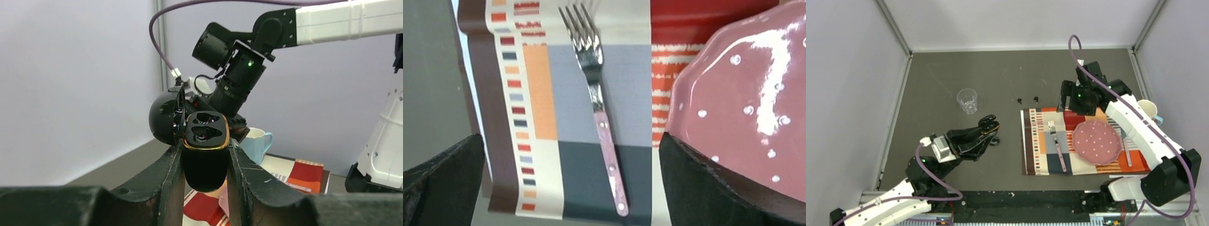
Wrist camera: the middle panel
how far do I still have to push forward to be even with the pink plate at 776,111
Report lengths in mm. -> About 86 millimetres.
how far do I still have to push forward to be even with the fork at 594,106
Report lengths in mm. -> About 117 millimetres.
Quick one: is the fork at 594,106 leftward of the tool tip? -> No.
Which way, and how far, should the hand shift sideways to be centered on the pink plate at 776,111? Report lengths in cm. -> Right by 16.0 centimetres.
